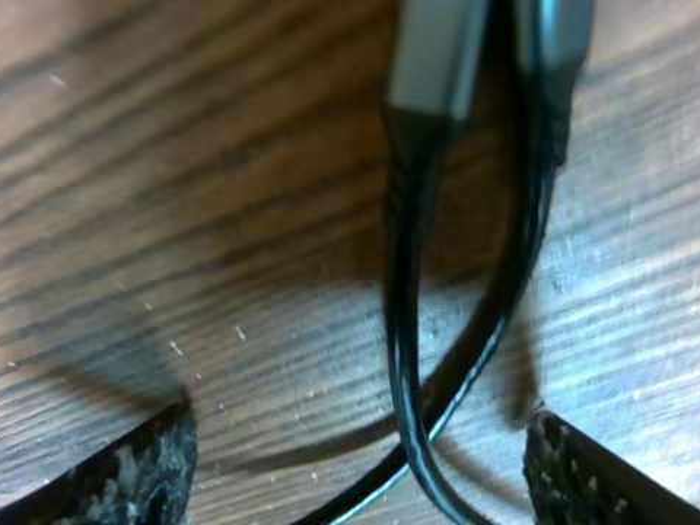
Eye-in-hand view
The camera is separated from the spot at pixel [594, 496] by 2.7 in.
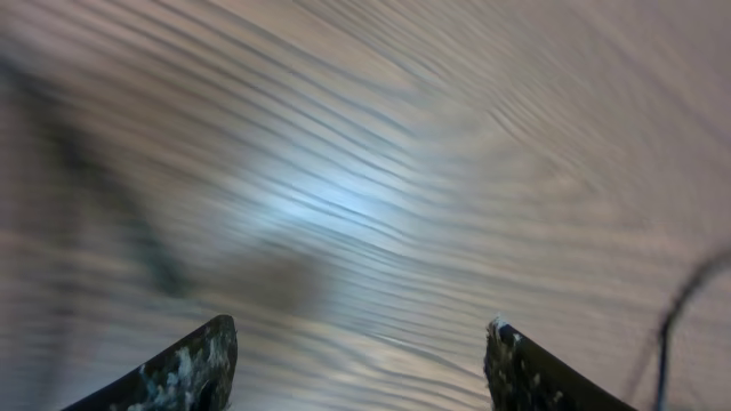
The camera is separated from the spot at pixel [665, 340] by 9.9 in.
